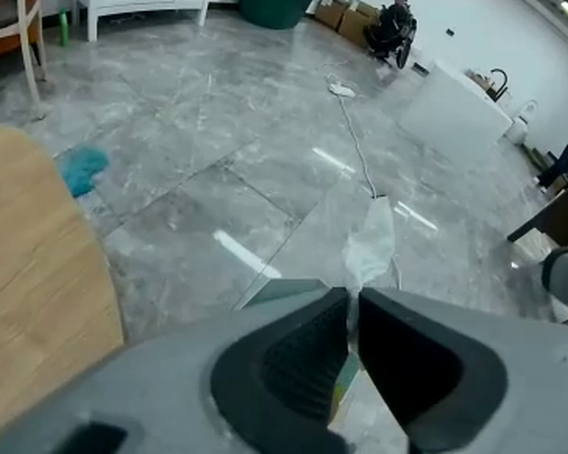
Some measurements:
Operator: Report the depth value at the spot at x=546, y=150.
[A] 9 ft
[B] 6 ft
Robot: [A] 9 ft
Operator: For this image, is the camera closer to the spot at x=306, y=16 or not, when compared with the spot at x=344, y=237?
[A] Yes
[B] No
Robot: [B] No
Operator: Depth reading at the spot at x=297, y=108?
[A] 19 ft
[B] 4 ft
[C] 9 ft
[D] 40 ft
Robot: [B] 4 ft
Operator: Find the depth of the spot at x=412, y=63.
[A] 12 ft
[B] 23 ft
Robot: [A] 12 ft
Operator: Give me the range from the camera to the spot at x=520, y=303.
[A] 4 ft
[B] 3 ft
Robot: [B] 3 ft
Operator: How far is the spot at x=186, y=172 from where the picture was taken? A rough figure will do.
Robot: 3 ft
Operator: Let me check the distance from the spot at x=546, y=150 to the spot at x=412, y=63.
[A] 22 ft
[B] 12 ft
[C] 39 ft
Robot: [B] 12 ft
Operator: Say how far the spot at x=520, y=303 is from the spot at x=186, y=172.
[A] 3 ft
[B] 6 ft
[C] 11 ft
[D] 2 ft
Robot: [B] 6 ft
